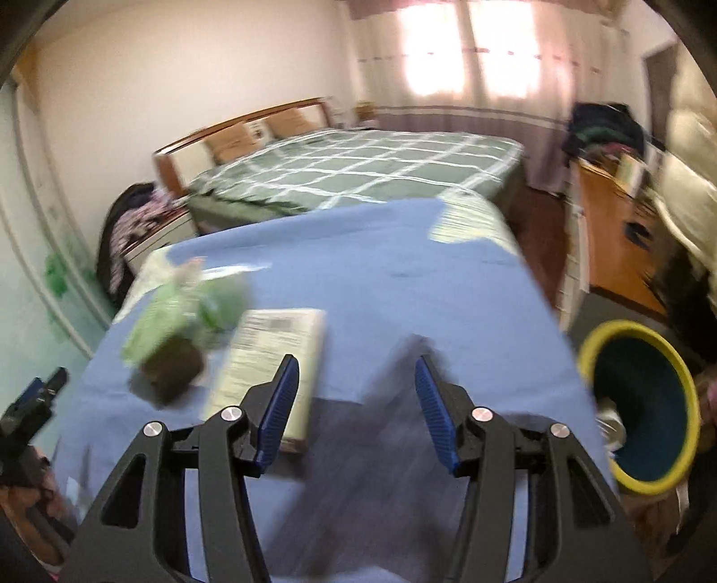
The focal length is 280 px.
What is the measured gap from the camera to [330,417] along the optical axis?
19.1cm

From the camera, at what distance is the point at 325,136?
2.336m

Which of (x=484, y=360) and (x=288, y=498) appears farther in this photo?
(x=484, y=360)

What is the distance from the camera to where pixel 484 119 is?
7.258ft

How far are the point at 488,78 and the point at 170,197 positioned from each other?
3.146 m

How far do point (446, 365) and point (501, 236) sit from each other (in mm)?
214

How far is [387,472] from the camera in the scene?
0.502 ft

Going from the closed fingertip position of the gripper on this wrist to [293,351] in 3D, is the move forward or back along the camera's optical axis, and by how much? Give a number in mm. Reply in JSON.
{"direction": "forward", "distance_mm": 77}

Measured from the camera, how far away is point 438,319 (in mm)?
248

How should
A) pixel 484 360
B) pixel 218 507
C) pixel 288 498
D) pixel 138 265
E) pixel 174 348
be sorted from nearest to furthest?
1. pixel 218 507
2. pixel 288 498
3. pixel 484 360
4. pixel 174 348
5. pixel 138 265

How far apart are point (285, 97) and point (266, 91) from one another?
238 mm

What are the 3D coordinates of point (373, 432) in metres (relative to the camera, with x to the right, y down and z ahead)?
(0.012, 0.098, 0.177)

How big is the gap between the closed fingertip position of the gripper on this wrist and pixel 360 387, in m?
0.087

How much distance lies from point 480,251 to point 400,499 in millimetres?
279

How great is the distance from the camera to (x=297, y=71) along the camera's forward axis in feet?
7.394

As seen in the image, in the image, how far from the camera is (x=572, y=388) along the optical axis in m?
0.165

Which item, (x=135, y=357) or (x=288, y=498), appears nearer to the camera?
(x=288, y=498)

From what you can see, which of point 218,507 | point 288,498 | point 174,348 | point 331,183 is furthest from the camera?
point 331,183

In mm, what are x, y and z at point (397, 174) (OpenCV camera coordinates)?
(192, -540, 1163)

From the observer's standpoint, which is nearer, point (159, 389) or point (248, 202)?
point (159, 389)

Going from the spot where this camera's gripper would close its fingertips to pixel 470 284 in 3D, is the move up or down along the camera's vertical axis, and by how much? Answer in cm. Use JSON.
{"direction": "up", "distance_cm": 4.6}

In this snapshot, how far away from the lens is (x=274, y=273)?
348mm

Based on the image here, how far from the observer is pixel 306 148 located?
2.120m

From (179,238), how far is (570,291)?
7.507 feet

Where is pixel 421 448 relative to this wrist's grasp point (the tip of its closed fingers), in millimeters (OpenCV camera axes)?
(44, 69, 32)

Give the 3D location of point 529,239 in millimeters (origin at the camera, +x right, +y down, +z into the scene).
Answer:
(1309, -402, 1738)

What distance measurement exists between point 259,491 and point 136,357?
0.200 m
